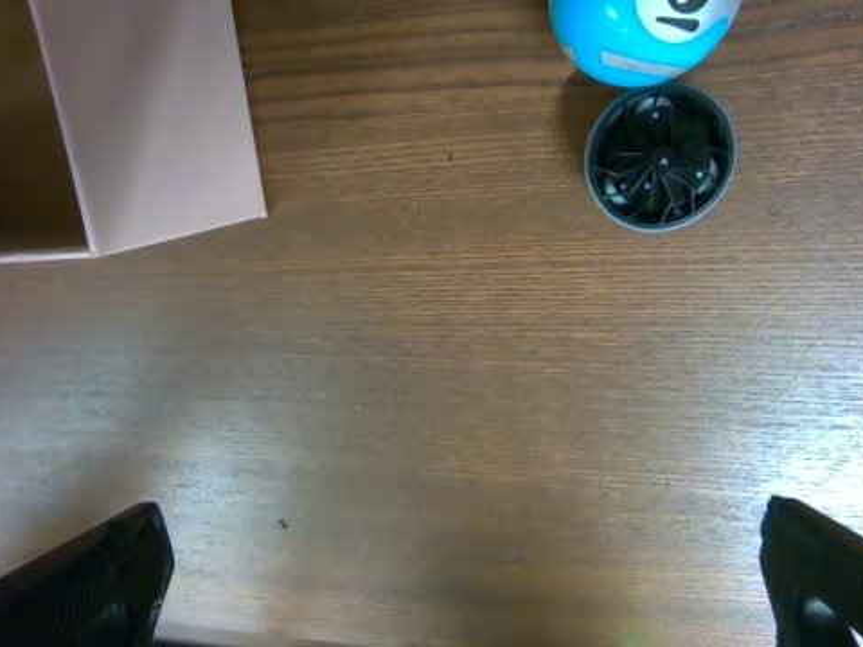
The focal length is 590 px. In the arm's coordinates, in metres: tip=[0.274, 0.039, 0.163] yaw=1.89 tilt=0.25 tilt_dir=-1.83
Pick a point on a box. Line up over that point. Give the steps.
Box: at (72, 92)
Spot straight below the gripper: (535, 289)
Error right in the image: about -0.134 m
Error up in the image: about 0.077 m
Image right, in the arm's axes = (cos(yaw), sin(yaw)) = (cos(1.89), sin(1.89)) = (-0.314, 0.949)
Image up, in the arm's axes = (-sin(yaw), cos(yaw)) = (-0.949, -0.314)
Move = error right * image right + error up * image up = -0.134 * (-0.314, 0.949) + 0.077 * (-0.949, -0.314) = (-0.031, -0.151) m
Goal = tip + move = (0.274, 0.039) + (-0.031, -0.151) = (0.243, -0.112) m
Distance to move = sqrt((-0.031)^2 + (-0.151)^2) = 0.154 m
Lined up before moving (within 0.02 m)? 0.154 >= 0.02, so no
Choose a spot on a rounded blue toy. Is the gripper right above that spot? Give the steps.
Rounded blue toy: at (631, 42)
Spot straight below the gripper: (535, 289)
Error right in the image: about 0.029 m
Error up in the image: about 0.091 m
Image right, in the arm's axes = (cos(yaw), sin(yaw)) = (cos(1.89), sin(1.89)) = (-0.314, 0.949)
Image up, in the arm's axes = (-sin(yaw), cos(yaw)) = (-0.949, -0.314)
Move = error right * image right + error up * image up = 0.029 * (-0.314, 0.949) + 0.091 * (-0.949, -0.314) = (-0.095, -0.001) m
Goal = tip + move = (0.274, 0.039) + (-0.095, -0.001) = (0.179, 0.038) m
Distance to move = sqrt((-0.095)^2 + (-0.001)^2) = 0.095 m
Lined up (within 0.02 m)? 0.095 >= 0.02, so no
